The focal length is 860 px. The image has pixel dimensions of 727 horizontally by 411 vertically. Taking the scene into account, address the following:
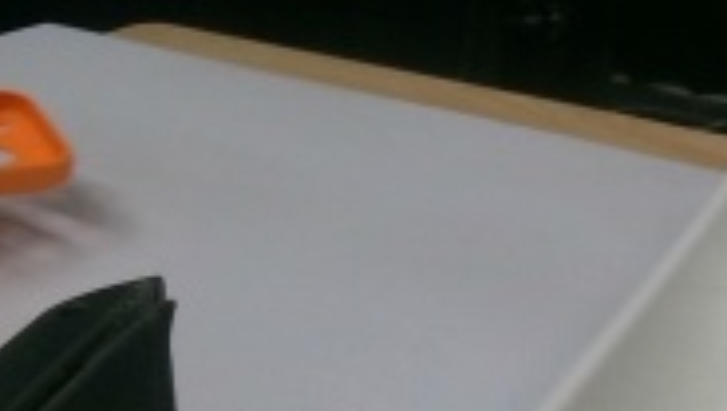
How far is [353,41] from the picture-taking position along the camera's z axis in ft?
5.648

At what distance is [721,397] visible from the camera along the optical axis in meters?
0.255

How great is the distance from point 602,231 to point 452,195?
0.074m

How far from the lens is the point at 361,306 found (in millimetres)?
324

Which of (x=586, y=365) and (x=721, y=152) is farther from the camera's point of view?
(x=721, y=152)

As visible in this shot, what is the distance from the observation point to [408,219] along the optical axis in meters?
0.385

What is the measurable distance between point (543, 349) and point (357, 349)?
6.5cm

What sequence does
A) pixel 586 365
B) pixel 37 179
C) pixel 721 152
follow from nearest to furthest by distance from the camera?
pixel 586 365 < pixel 37 179 < pixel 721 152

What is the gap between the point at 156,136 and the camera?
0.485 m

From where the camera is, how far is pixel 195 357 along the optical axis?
301 mm

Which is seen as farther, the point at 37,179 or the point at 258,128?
the point at 258,128

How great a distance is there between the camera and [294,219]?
39.0 cm

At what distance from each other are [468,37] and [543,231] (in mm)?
1319

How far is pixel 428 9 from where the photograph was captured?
1.640 meters

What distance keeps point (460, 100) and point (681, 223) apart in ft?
0.739

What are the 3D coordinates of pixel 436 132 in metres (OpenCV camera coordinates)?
(0.041, -0.039, 0.475)

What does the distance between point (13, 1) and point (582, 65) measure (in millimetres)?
1255

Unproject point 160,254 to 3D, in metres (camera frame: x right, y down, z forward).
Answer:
(-0.084, 0.021, 0.366)

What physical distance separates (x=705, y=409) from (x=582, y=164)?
0.660ft

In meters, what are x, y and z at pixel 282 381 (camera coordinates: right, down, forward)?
(-0.026, 0.059, 0.286)

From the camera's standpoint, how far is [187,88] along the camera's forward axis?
0.550 m

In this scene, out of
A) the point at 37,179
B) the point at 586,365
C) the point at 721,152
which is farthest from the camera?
the point at 721,152
